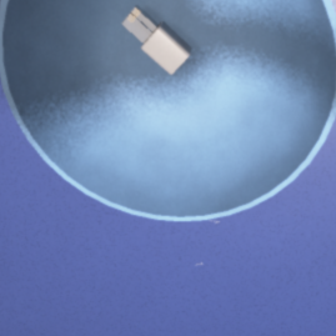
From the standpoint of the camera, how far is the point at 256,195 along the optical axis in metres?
0.24

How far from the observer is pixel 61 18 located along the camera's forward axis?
0.23 metres

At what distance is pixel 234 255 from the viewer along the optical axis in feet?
1.10

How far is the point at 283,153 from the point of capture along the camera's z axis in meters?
0.24

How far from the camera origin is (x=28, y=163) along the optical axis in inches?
12.35

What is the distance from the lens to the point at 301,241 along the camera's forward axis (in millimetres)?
320

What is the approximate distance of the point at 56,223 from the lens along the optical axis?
1.119ft

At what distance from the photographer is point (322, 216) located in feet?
1.00

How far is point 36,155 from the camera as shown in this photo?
0.31 m
